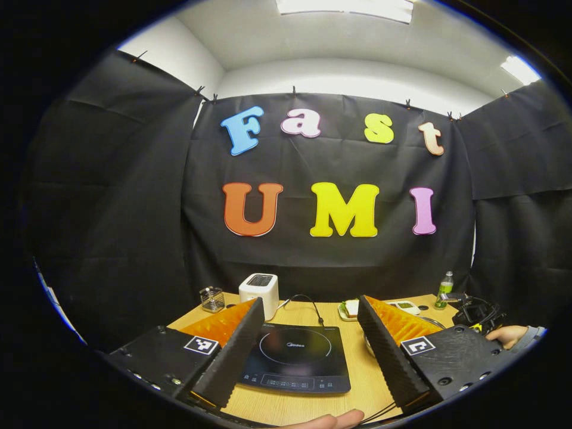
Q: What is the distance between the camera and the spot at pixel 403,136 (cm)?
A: Estimated at 88.5 centimetres.
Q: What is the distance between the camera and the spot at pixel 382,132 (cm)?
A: Estimated at 90.3 centimetres.
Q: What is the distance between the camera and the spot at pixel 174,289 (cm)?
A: Estimated at 76.4 centimetres.
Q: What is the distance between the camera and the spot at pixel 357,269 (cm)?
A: Estimated at 83.7 centimetres.
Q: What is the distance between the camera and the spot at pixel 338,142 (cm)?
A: Estimated at 91.8 centimetres.
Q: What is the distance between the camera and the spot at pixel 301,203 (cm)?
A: Estimated at 90.7 centimetres.
